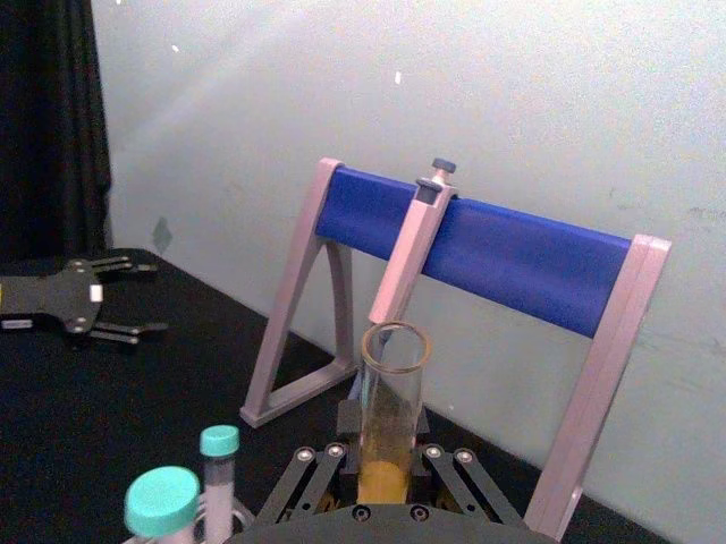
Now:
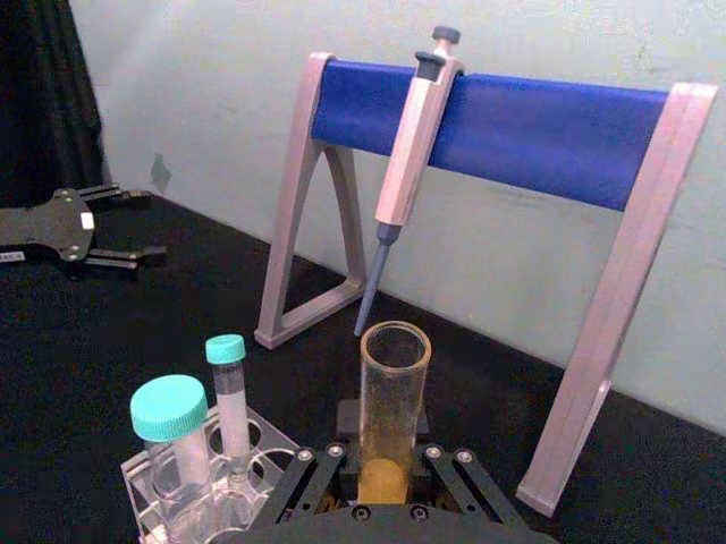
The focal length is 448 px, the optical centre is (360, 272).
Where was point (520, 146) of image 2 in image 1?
[504, 268]
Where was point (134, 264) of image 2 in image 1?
[135, 339]
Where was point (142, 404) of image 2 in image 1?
[139, 496]
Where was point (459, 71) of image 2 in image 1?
[453, 196]
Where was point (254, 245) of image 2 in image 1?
[250, 319]
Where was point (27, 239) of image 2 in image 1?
[37, 308]
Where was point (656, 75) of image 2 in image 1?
[621, 213]
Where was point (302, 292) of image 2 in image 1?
[291, 370]
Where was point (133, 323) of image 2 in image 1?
[121, 390]
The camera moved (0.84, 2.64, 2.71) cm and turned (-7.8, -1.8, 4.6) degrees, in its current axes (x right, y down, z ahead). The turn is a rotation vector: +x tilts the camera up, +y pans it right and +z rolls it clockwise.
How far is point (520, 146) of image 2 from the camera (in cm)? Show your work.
Match in image 1: (504, 268)
Lens distortion: small
Without the rotation = (504, 268) rotated by (7.8, 1.8, -4.6) degrees = (518, 194)
Disparity in y = 194 - 146 = 48 px
Pixels from centre = 194 - 272 = -78 px
Depth = (focal length × move down - pixels from centre × move ahead) / disparity = (448 × 2.64 - (-78) × 2.71) / 48 = (1182.72 - (-211.38)) / 48 = 1394.1 / 48 = 29.0 cm
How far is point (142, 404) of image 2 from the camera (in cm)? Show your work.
Match in image 1: (139, 496)
Lens distortion: small
Without the rotation = (139, 496) rotated by (7.8, 1.8, -4.6) degrees = (183, 437)
Disparity in x = 183 - 142 = 41 px
Pixels from centre = 183 - 360 = -177 px
Depth = (focal length × move right - pixels from centre × move ahead) / disparity = (448 × 0.84 - (-177) × 2.71) / 41 = (376.32 - (-479.67)) / 41 = 855.99 / 41 = 20.9 cm
